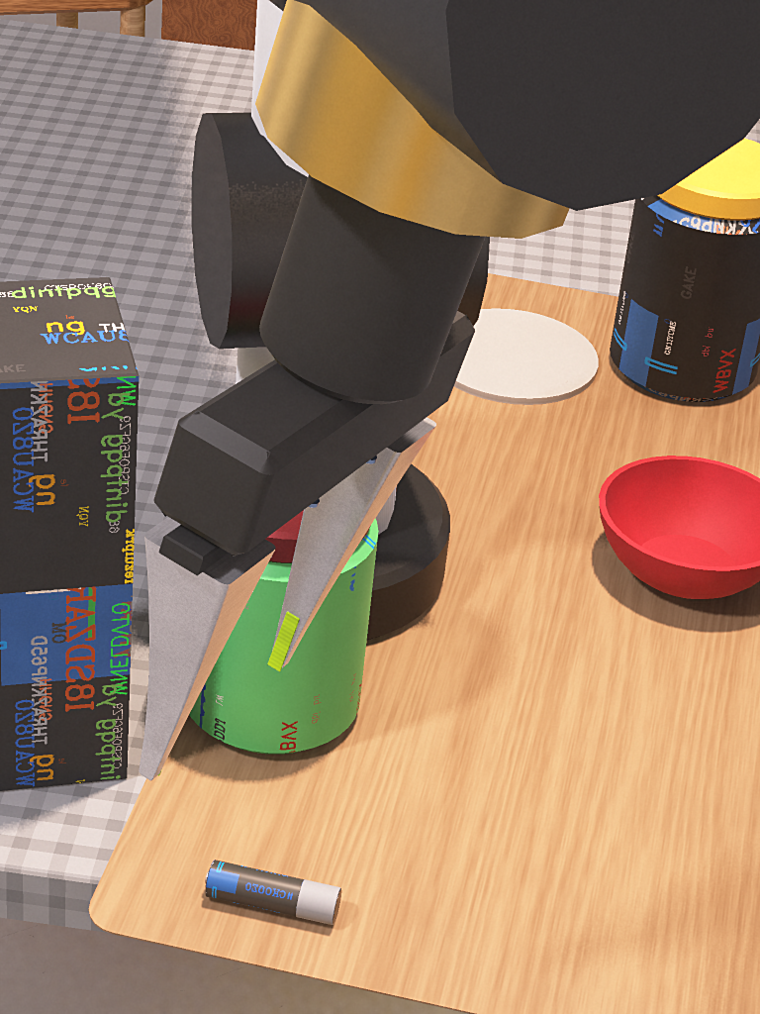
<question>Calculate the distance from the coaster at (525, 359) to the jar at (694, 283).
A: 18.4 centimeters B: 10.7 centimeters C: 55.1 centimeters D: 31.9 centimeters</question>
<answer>B: 10.7 centimeters</answer>
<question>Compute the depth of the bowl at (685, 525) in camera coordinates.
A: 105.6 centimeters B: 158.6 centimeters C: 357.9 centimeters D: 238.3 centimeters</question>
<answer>A: 105.6 centimeters</answer>
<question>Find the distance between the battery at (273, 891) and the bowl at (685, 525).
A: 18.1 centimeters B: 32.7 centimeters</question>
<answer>B: 32.7 centimeters</answer>
